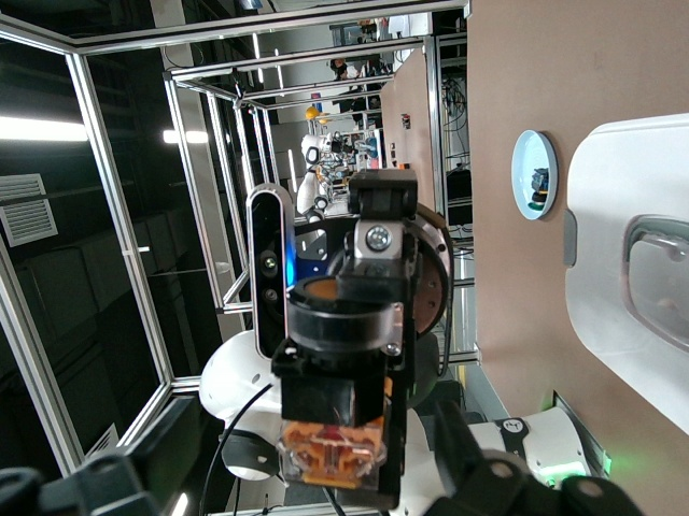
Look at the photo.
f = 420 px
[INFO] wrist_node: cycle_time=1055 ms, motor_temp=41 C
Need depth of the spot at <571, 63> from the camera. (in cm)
69.5
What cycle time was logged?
1055 ms
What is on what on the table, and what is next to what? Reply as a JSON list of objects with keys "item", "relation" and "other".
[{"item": "small dark object", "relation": "on", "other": "round plate"}, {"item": "round plate", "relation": "on", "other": "tan tabletop"}, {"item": "round plate", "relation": "next to", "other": "white container"}]
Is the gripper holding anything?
No, the gripper doesn't appear to be holding anything.
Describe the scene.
The view is turned sideways, showing a robot work cell with a metal frame and a tan tabletop on the right. A black mechanical assembly and parts of a white robot arm fill the middle, with dark gripper fingers along the bottom edge. On the table are a small round plate and a large white container with a clear window, and more equipment is visible in the background.
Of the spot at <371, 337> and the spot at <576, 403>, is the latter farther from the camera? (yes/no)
Yes
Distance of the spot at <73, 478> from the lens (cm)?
10.3
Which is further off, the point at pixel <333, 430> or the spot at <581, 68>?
spot at <581, 68>
